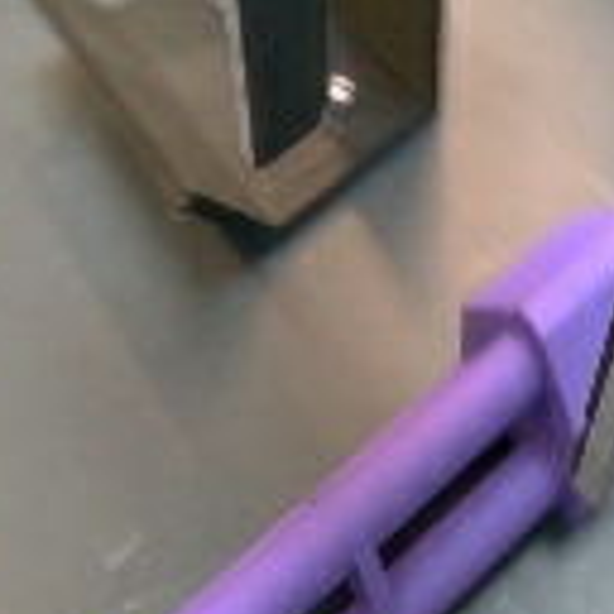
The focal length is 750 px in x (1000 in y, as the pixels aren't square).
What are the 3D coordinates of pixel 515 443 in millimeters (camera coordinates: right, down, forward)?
(60, 29, 210)

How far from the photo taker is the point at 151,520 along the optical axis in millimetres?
223

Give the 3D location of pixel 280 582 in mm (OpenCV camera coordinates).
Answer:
(-6, 47, 168)

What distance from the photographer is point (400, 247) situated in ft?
0.862

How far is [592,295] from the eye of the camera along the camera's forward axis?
0.184 metres

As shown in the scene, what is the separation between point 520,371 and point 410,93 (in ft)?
0.420

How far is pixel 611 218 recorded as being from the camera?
0.196 m

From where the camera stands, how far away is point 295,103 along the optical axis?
0.523 feet

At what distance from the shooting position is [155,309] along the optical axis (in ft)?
0.855

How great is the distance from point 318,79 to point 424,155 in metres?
0.129

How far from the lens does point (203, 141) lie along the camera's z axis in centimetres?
28.2

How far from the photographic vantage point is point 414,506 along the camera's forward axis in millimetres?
177

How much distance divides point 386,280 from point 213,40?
0.111 meters

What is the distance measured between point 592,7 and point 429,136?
9.0 cm

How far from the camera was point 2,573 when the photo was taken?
220mm

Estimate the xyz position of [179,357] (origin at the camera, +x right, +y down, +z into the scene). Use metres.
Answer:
(-0.041, 0.013, 0.250)

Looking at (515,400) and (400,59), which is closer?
(515,400)

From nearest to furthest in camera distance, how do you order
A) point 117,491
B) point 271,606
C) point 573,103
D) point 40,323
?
point 271,606, point 117,491, point 40,323, point 573,103

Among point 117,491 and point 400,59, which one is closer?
point 117,491

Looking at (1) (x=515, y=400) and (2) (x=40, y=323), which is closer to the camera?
(1) (x=515, y=400)

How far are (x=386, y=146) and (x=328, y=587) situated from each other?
0.474 feet

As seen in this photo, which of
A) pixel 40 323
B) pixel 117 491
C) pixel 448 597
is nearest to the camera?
pixel 448 597

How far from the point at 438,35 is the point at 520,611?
0.153 meters
